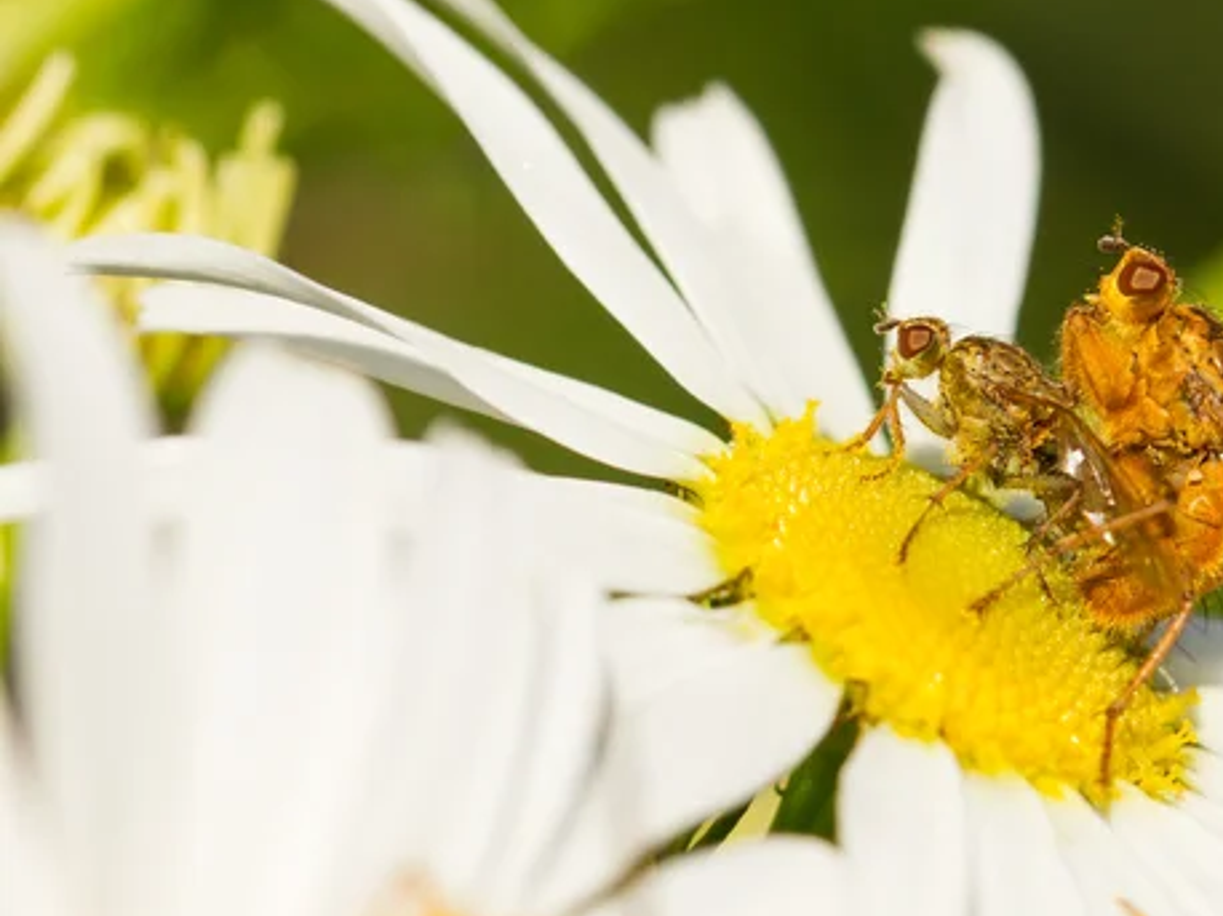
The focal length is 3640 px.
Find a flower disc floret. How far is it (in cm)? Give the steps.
Pixel: (927, 615)
Edge pixels: (714, 460), (1178, 786)
Apparent size = √((1178 − 714)² + (786 − 460)²) = 567 px
Physical size ≈ 1.2 cm
Distance from the camera = focal length × physical size ÷ apparent size = 3640 × 1.2 ÷ 567 = 7.7 cm
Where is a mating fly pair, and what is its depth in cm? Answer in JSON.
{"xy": [1120, 458], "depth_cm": 8.6}
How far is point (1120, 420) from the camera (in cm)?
8.8
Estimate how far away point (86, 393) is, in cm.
5.6
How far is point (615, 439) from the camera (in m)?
0.079
